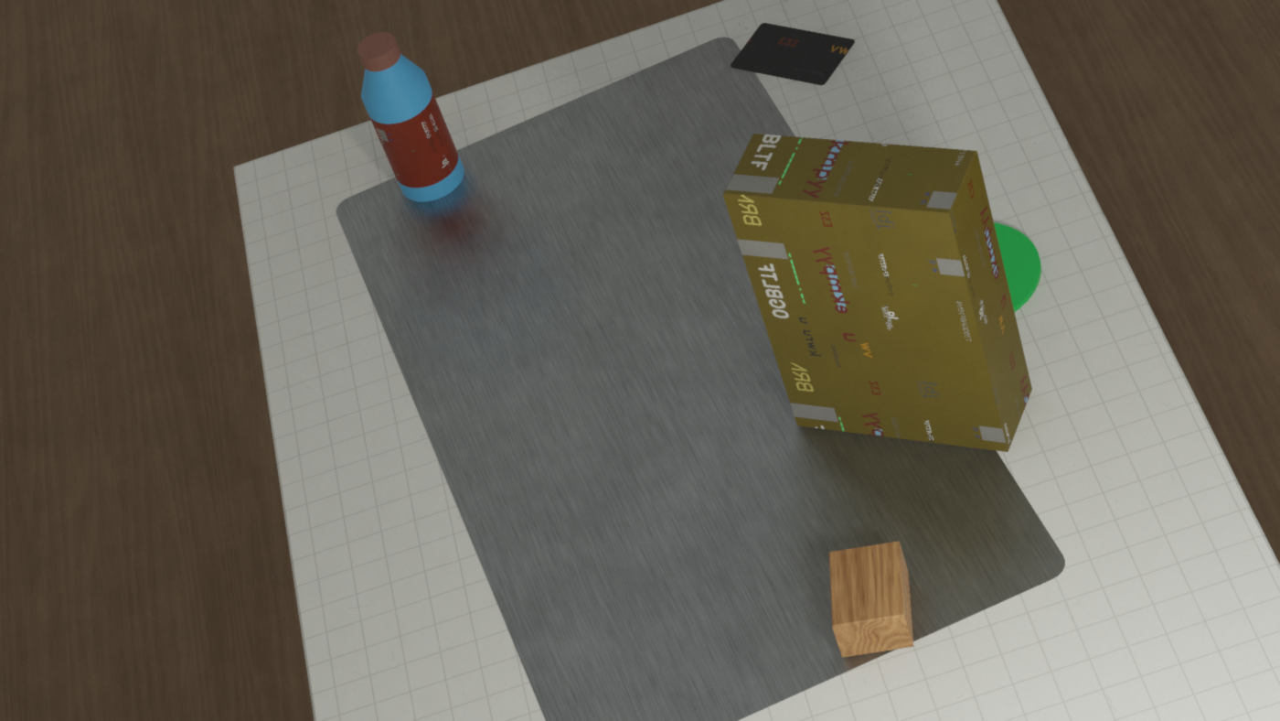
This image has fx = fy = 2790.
Operator: Ignore everything else; how wide is the box at pixel (881, 288)? (in meters) Reply in plain English.
Robot: About 0.16 m, judging by the image.
Operator: gripper aperture needed for the bottle at pixel (408, 121)? (in meters) Reply in plain English.
Robot: I'd estimate 0.05 m.
Operator: Along the viewing direction, how far away is the box at pixel (881, 288)? (in meters) Reply in plain English.
Robot: Approximately 1.76 m.
Operator: Which of the two, the bottle at pixel (408, 121) or the block at pixel (870, 599), is further from the camera? Reply in plain English.
Robot: The more distant is the bottle.
Operator: Looking at the block at pixel (870, 599), how wide is it? (in meters) Reply in plain English.
Robot: Close to 0.05 m.
Operator: Distance of the card at pixel (793, 53) from the lens? (in meters) Reply in plain English.
Robot: Maybe 2.17 m.
